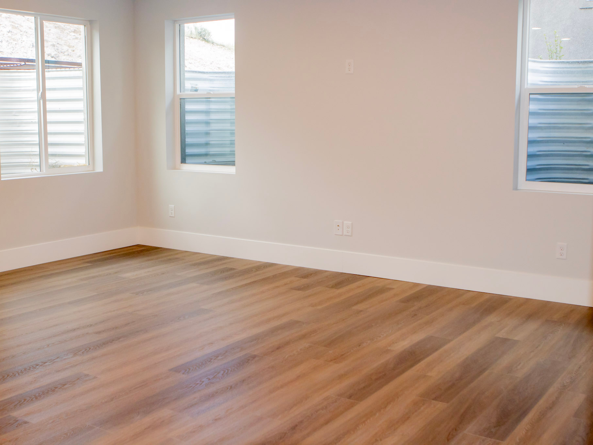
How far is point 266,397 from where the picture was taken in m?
2.72

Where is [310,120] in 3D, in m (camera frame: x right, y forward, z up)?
(0.13, 5.15, 0.89)

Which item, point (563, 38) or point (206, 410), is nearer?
point (206, 410)

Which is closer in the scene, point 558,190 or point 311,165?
point 558,190

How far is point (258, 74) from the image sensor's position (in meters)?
5.36

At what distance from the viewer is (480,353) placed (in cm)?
329

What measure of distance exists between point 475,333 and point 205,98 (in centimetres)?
353

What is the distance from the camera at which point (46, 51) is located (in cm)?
532

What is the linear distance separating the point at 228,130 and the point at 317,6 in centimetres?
144

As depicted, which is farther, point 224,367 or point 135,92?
point 135,92

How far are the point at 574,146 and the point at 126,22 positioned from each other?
434 cm

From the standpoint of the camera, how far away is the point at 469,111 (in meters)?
4.46

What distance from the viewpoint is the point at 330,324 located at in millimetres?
3762

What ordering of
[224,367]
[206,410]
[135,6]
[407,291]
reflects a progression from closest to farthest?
[206,410]
[224,367]
[407,291]
[135,6]

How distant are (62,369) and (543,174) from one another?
3.53 metres

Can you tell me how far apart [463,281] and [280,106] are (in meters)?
2.21

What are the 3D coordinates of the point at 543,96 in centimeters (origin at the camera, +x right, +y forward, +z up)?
(181, 431, 93)

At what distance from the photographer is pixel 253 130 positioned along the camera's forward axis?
5463 mm

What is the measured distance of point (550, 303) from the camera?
426 centimetres

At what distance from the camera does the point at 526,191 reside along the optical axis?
432cm

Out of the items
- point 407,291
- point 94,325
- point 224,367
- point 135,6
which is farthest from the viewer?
point 135,6

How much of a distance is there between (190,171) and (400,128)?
2.25 metres

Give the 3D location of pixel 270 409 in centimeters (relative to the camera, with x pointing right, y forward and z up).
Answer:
(-12, 260, -83)
